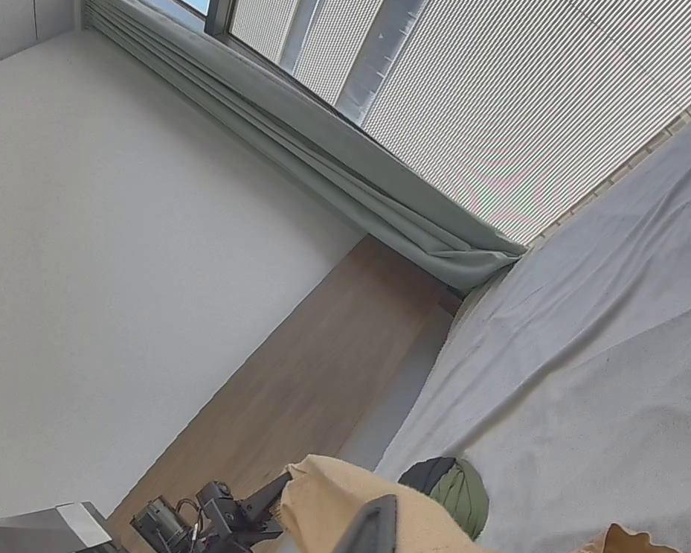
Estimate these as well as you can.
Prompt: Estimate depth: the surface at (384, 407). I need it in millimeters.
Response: 1203

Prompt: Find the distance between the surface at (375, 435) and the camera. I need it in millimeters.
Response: 1146

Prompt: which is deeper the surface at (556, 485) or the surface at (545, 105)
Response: surface at (545, 105)

